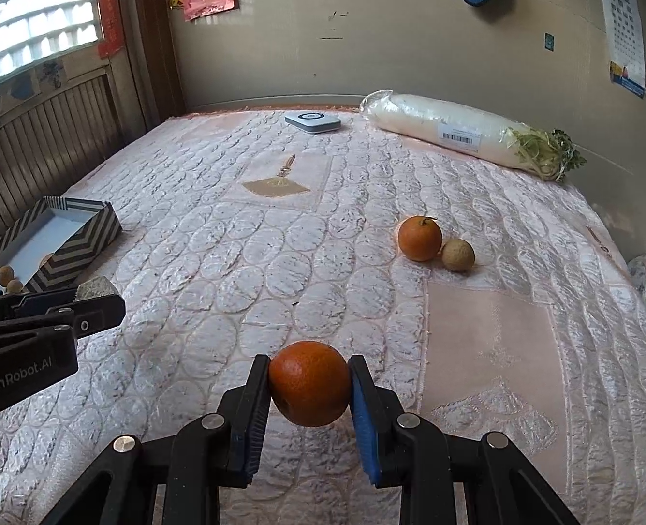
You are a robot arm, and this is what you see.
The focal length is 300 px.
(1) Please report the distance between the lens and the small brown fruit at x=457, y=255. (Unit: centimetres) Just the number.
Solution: 19.4
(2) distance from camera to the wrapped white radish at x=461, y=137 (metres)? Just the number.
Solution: 0.346
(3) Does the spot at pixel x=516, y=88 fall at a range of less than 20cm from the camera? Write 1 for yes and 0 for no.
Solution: 0
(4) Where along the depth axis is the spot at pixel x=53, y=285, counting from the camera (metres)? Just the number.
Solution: 0.183
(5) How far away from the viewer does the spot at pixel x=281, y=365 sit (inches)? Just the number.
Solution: 4.0
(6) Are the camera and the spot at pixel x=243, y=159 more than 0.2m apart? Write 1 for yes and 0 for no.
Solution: 1
